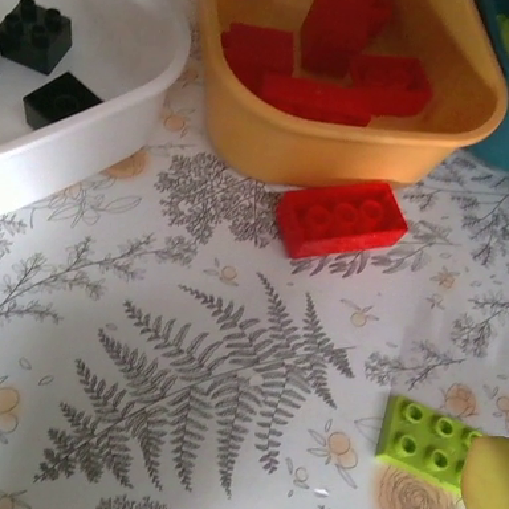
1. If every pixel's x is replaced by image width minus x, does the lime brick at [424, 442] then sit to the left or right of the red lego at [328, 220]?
left
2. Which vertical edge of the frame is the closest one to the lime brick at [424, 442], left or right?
right
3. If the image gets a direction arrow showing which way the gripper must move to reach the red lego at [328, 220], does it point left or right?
right
